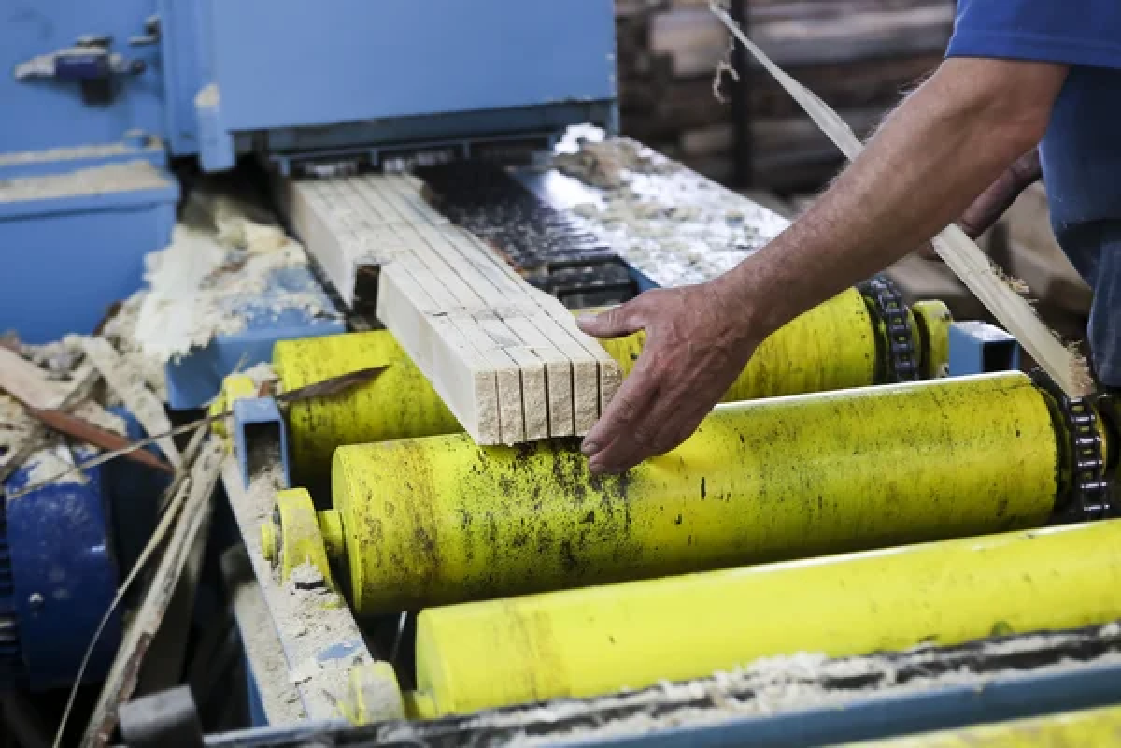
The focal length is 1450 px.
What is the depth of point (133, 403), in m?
3.583
